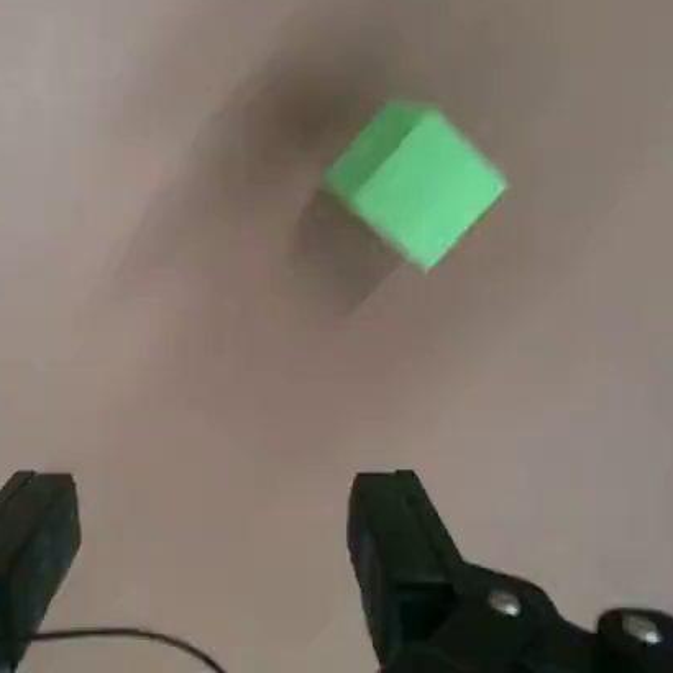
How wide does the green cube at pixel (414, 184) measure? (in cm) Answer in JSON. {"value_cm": 7.8}
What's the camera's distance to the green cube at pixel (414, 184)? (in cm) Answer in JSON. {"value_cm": 31.8}
